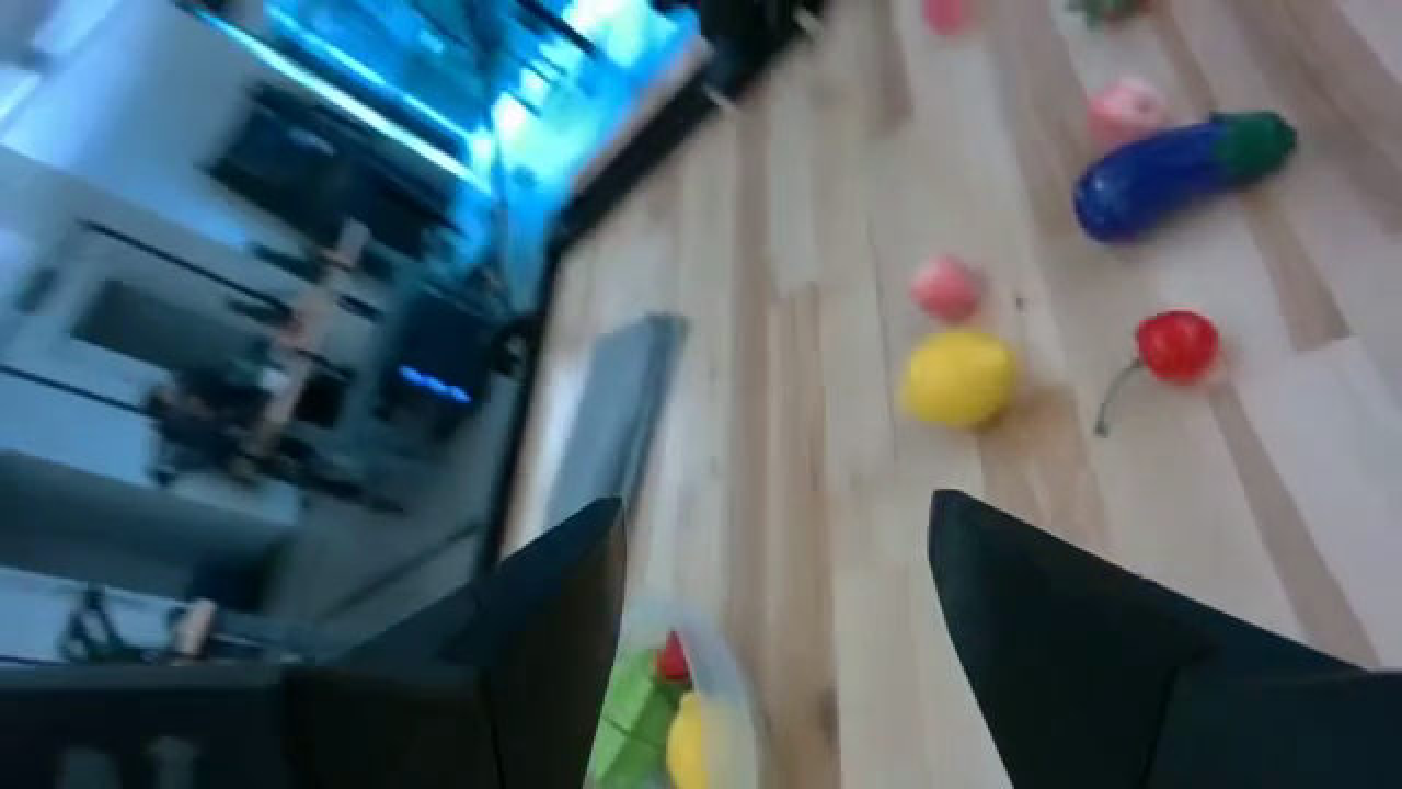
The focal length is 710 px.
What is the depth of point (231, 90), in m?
3.721
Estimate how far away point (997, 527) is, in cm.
9.0
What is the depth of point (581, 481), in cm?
56.2
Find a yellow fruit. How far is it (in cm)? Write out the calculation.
Location: (960, 369)
Edge pixels: (908, 366), (1013, 389)
Apparent span = sqrt((1013 - 908)^2 + (389 - 366)^2) = 107 px
Actual span: about 4.6 cm
Depth = focal length * actual span / apparent span = 710 * 4.6 / 107 = 30.5 cm
